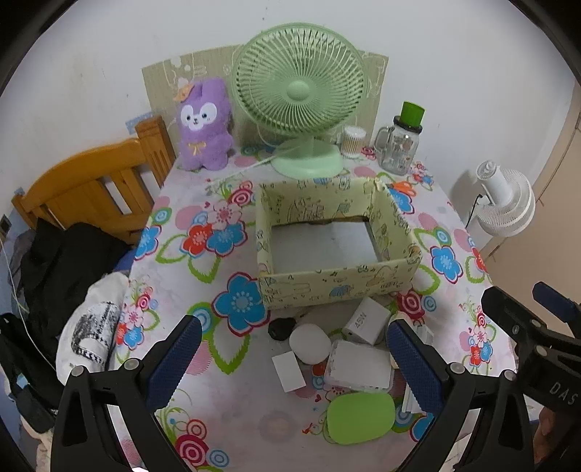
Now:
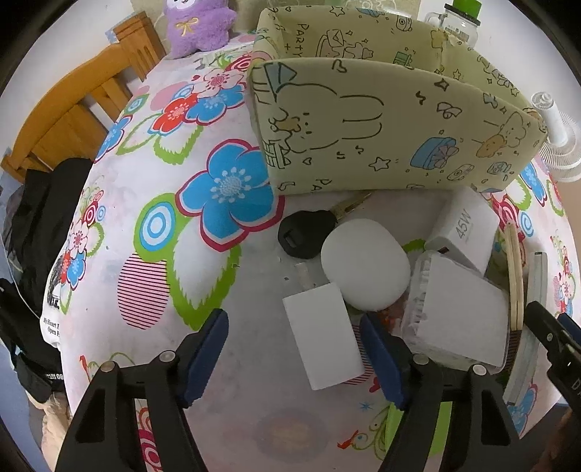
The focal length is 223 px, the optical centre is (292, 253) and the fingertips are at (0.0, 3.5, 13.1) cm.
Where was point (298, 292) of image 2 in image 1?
[278, 354]
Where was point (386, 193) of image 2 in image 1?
[322, 305]
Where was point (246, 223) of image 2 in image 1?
[251, 323]
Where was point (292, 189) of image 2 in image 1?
[274, 308]
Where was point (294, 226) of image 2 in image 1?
[276, 327]
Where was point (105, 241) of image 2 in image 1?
[161, 324]
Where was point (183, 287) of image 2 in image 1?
[220, 354]
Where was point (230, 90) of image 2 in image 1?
[234, 227]
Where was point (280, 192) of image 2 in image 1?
[268, 309]
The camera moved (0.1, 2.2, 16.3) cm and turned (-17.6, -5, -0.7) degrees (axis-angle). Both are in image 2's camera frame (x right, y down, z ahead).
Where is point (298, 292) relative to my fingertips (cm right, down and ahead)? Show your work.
Same point in image 1: (278, 354)
Lens distortion: too large to triangulate
Depth ≈ 13.2 cm
Right of the camera = (x − centre x) × depth ÷ focal length = (298 − 292) × 13.2 ÷ 223 = 0.4 cm
Down from the camera = (y − centre y) × depth ÷ focal length = (292 − 253) × 13.2 ÷ 223 = 2.3 cm
From the fingertips = (right, down, depth) − fingertips = (0.4, 2.3, 13.2) − (0.0, 3.5, 13.1) = (0.4, -1.2, 0.1) cm
Between the fingers? maybe
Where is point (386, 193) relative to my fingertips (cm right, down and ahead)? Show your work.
Same point in image 1: (322, 305)
Lens distortion: too large to triangulate
Depth ≈ 14.7 cm
Right of the camera ≈ 6.8 cm
Down from the camera ≈ -4.3 cm
From the fingertips = (right, down, depth) − fingertips = (6.8, -4.3, 14.7) − (0.0, 3.5, 13.1) = (6.8, -7.8, 1.6) cm
Between the fingers? no
